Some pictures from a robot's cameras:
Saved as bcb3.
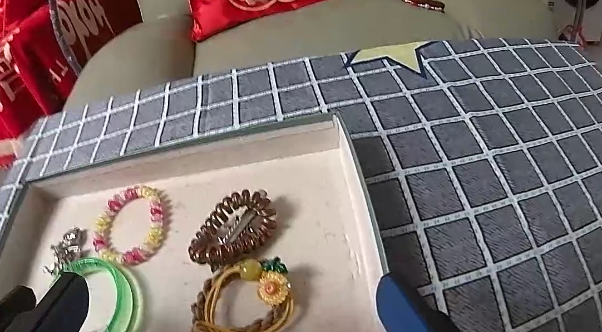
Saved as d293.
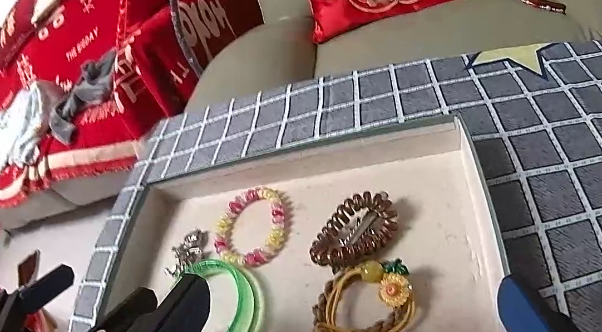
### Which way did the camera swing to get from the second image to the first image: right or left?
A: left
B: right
B: right

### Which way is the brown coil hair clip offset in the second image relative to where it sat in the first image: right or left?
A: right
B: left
A: right

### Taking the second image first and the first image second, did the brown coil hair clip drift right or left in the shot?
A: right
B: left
B: left

